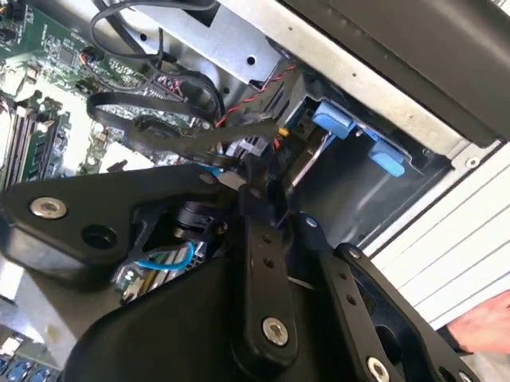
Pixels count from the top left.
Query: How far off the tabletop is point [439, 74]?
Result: about 16.0 cm
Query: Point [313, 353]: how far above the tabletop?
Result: about 23.7 cm
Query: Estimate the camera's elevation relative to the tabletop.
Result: about 28.2 cm
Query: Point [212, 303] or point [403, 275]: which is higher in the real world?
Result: point [212, 303]
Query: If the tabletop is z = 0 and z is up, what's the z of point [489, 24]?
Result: about 15.5 cm
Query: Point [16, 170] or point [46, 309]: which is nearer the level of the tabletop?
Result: point [16, 170]
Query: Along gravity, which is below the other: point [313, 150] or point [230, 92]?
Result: point [230, 92]
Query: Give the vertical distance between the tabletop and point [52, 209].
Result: about 22.9 cm
